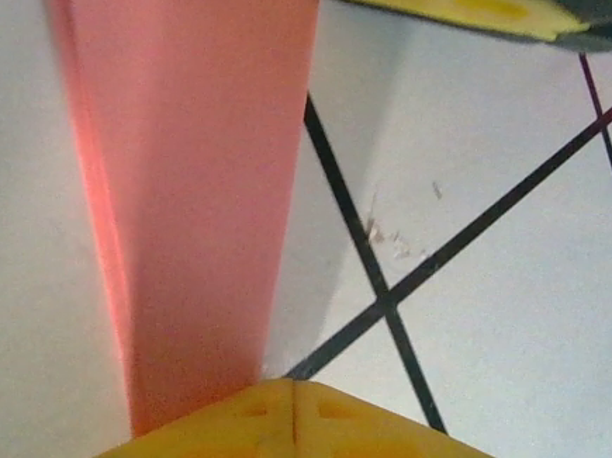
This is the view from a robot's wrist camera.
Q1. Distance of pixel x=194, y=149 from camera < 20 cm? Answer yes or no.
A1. yes

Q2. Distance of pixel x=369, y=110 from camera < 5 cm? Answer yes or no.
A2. no

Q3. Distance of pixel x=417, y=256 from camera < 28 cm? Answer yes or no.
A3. yes

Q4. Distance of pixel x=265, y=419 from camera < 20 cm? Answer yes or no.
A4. yes

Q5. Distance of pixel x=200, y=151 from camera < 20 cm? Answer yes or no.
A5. yes

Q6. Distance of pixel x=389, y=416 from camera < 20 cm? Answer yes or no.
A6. yes

